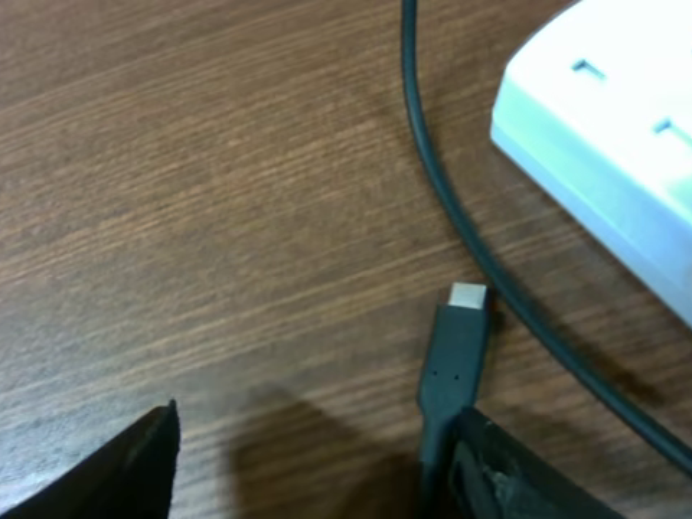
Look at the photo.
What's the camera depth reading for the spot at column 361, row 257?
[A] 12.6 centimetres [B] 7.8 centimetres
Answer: A
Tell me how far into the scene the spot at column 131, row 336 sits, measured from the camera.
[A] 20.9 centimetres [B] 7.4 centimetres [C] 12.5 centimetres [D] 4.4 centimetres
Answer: C
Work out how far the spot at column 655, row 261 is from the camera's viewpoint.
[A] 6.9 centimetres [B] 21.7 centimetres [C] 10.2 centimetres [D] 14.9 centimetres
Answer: C
